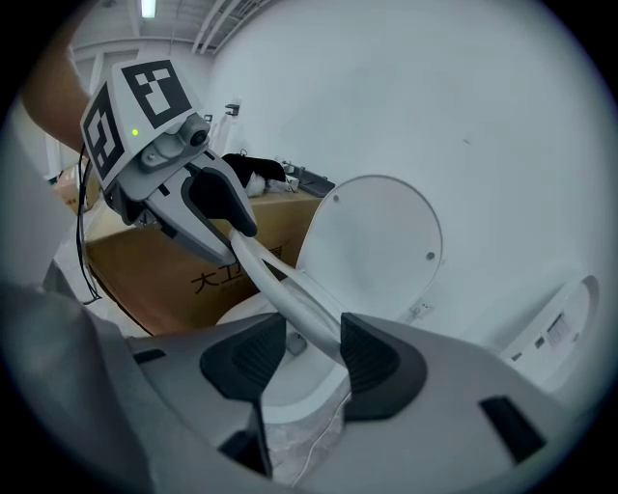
* **distance from camera to point (400,260):** 31.6 centimetres
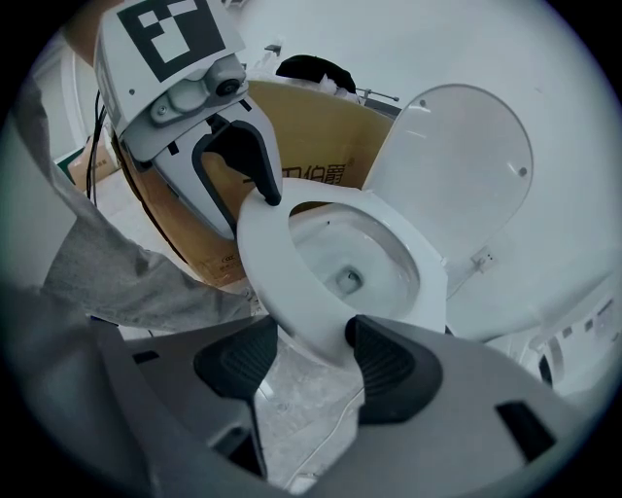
* **distance from camera to point (321,140):** 35.4 centimetres
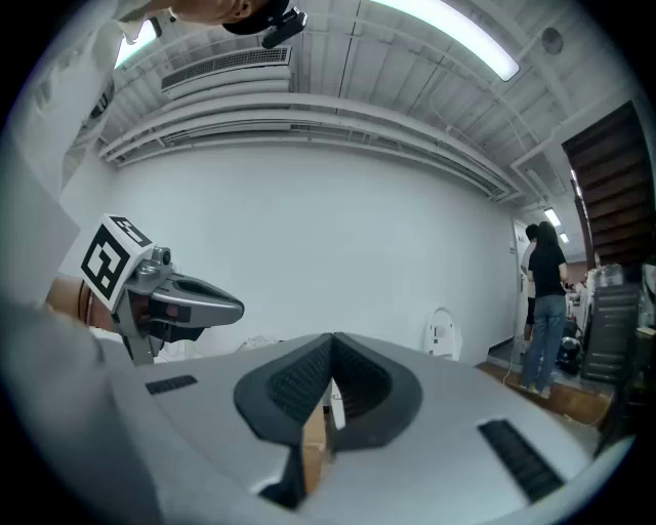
* **distance from camera to the raised lid at (440,334):** 117.9 centimetres
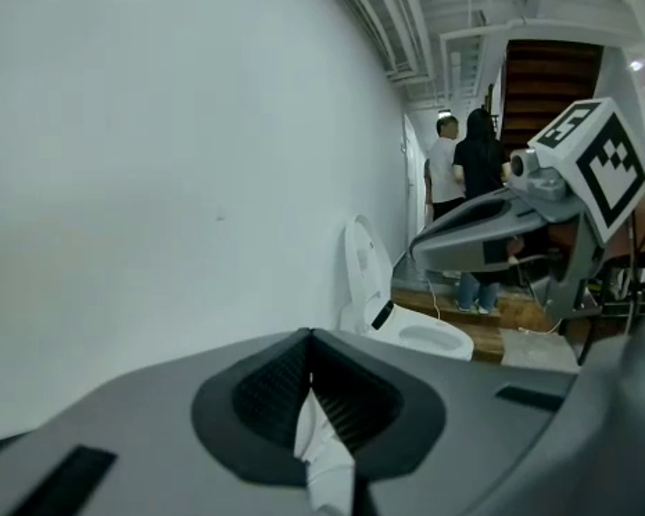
* **distance from camera to the distance at (461,168):** 142.4 centimetres
